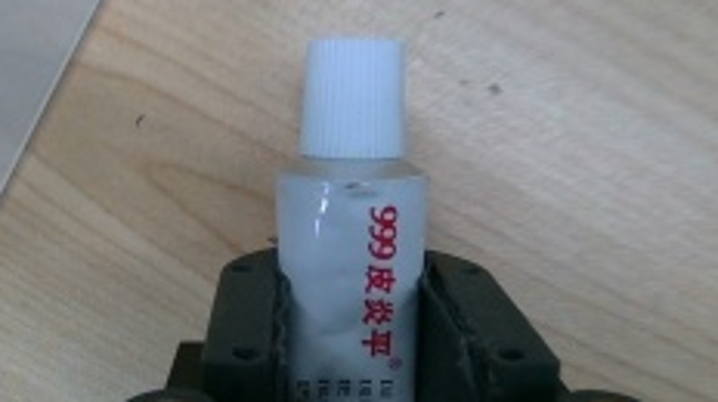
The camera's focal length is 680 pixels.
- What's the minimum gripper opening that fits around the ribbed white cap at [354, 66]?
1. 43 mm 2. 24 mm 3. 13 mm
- 3
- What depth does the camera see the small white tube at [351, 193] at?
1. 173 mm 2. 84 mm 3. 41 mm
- 2
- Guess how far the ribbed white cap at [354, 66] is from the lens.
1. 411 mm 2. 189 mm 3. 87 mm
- 3
